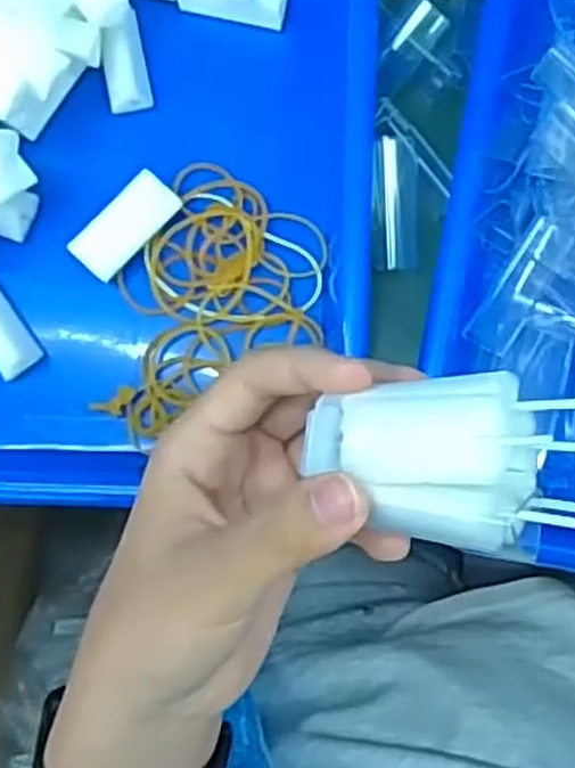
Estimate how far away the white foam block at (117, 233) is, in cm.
35.3
